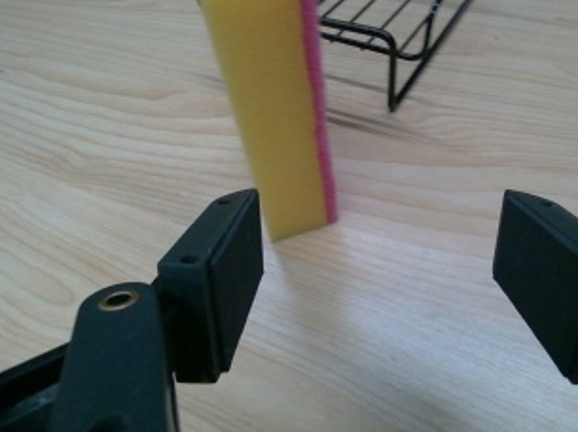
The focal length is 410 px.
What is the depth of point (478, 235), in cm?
17.1
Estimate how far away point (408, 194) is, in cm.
18.7
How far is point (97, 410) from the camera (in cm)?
4.6
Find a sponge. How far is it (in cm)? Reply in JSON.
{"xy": [258, 10], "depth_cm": 10.5}
